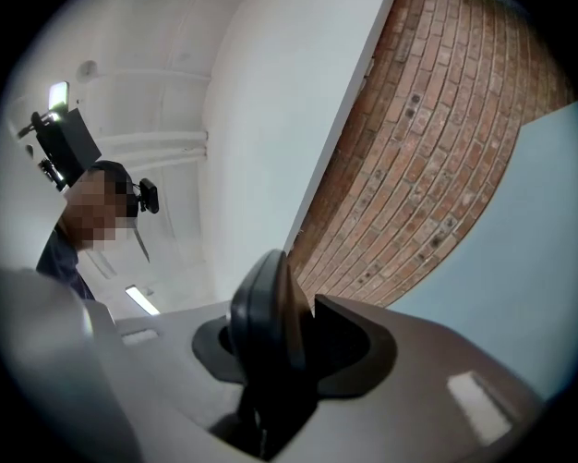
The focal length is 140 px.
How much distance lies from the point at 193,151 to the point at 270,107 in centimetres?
107.8

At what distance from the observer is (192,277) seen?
265.8 centimetres

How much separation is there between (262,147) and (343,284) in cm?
90.7

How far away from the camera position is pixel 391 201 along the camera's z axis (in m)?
0.491

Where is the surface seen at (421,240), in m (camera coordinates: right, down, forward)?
(0.537, 0.042, 0.440)

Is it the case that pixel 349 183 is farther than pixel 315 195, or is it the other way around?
pixel 315 195

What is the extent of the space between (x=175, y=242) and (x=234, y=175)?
1.876m

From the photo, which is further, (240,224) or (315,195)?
(240,224)

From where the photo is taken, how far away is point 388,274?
0.572 meters

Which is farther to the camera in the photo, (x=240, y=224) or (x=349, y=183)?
(x=240, y=224)

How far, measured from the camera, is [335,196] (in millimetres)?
654

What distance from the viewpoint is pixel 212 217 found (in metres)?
1.550

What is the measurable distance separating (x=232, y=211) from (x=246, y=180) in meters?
0.360

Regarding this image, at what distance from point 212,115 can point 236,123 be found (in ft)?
1.844

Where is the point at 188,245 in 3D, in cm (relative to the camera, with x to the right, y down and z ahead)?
(-176.6, 25.4, 218.5)

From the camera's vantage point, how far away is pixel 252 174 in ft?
2.698

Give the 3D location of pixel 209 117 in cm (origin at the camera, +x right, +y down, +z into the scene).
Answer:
(-82.8, -115.4, 108.3)

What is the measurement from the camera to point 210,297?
11.571 feet

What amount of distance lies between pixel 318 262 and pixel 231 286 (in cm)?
149.8

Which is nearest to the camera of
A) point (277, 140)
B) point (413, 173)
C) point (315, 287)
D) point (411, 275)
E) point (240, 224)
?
point (413, 173)

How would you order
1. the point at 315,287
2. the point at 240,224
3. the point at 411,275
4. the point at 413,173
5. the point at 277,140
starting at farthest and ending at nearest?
the point at 240,224
the point at 315,287
the point at 277,140
the point at 411,275
the point at 413,173

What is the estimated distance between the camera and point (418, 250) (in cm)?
45.5

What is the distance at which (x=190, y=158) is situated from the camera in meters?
1.189
